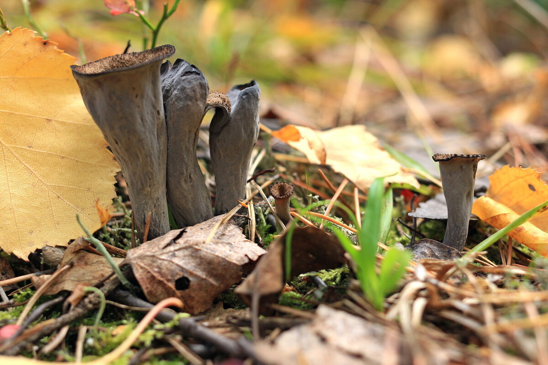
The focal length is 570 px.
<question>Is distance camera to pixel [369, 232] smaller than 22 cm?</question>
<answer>yes</answer>
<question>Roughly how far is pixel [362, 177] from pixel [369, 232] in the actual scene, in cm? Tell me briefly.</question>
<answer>roughly 8.1 cm</answer>
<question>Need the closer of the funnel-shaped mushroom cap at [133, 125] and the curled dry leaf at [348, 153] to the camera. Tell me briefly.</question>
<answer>The funnel-shaped mushroom cap, I think.</answer>
